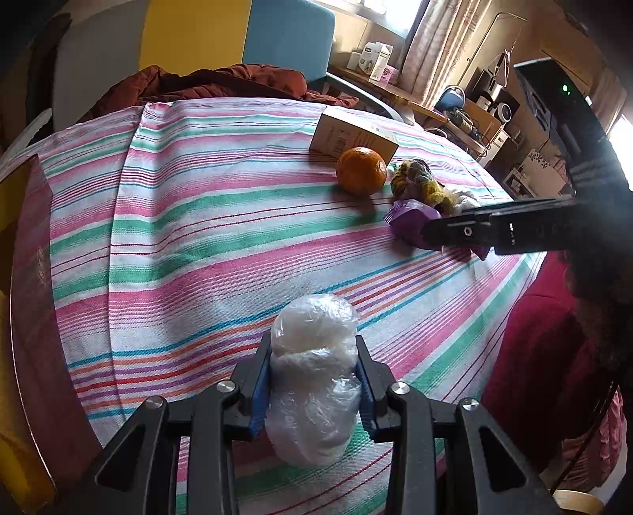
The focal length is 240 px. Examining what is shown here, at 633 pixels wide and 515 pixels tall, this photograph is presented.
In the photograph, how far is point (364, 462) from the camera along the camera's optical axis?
9.9cm

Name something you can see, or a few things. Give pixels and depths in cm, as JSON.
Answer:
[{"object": "striped tablecloth", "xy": [178, 238], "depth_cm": 14.8}]

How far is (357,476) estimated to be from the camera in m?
0.093

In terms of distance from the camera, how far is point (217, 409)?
63mm

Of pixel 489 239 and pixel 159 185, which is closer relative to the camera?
pixel 489 239

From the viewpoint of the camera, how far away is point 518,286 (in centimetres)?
24.7

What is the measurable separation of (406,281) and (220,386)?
0.155 metres

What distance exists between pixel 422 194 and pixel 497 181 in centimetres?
274.1

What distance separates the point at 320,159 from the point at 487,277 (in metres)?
0.236

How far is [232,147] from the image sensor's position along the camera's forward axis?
0.738 feet

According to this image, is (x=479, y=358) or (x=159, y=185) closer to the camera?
(x=479, y=358)

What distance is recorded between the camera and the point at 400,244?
0.676 feet

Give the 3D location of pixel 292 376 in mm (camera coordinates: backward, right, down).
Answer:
(-88, -7, 38)

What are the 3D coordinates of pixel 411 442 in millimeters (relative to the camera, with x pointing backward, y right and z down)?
(-50, 27, 44)

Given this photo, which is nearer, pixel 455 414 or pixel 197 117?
pixel 455 414

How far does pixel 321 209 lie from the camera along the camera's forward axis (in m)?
0.201

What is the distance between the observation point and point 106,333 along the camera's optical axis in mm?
98

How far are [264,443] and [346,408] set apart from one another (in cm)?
4.9
